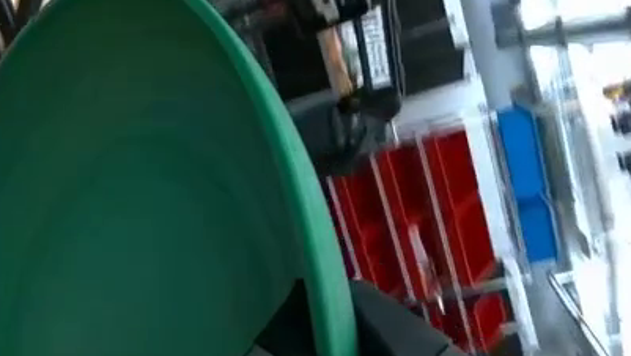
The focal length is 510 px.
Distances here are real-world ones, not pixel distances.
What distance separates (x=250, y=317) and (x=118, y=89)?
0.089 m

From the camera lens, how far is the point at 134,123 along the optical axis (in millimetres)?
166

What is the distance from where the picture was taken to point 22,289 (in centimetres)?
18.5

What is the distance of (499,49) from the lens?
4.100m

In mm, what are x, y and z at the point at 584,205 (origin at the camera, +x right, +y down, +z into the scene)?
(1940, 206, 3805)

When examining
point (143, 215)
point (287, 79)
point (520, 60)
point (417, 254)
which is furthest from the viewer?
point (520, 60)

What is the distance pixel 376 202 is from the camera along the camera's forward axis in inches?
140.99

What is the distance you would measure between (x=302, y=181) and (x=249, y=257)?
56 mm

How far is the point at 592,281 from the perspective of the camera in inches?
153.38

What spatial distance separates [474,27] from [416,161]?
1.312 metres

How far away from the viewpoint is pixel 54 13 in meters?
0.166

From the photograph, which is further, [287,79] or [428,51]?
[428,51]

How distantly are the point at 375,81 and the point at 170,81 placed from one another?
1.385ft

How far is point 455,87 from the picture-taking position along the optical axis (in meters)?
4.110

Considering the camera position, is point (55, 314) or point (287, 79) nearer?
point (55, 314)

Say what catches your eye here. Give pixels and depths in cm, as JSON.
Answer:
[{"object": "plate", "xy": [114, 224], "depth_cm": 16.8}]

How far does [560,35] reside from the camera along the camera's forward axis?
12.049 feet

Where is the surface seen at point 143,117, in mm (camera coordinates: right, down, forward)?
(-56, -20, 163)
